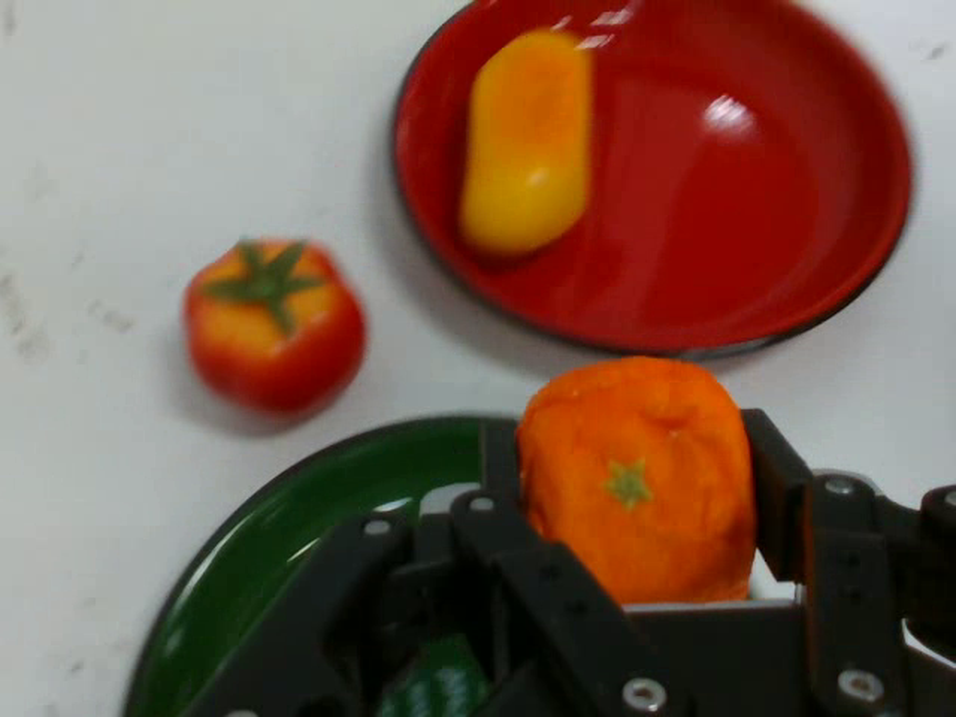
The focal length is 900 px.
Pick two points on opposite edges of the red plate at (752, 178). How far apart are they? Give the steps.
True size ~ 22.6 cm
Edge pixels: (398, 176), (910, 176)
Size in pixels = 910 - 398 = 512 px
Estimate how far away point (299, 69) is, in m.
0.476
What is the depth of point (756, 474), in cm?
17.1
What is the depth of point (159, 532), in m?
0.350
